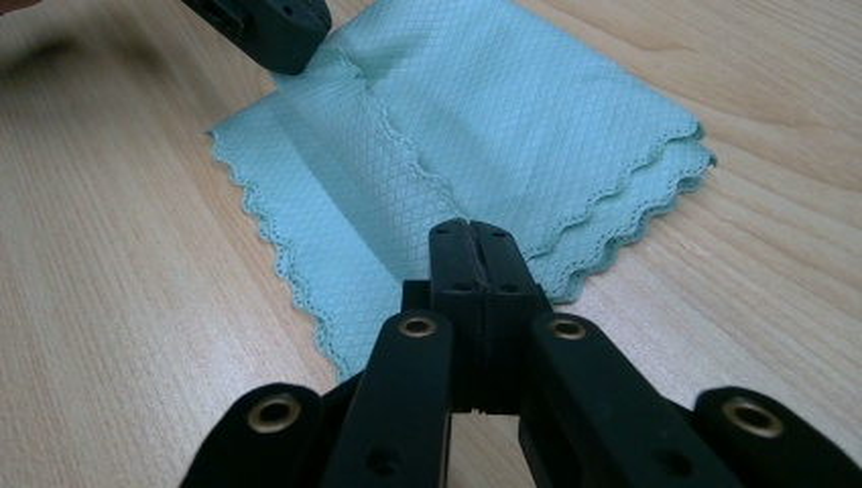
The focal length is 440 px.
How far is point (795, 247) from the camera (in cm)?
12.5
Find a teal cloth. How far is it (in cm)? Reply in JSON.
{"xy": [454, 114], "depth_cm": 15.4}
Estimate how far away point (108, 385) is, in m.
0.122
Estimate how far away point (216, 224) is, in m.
0.145
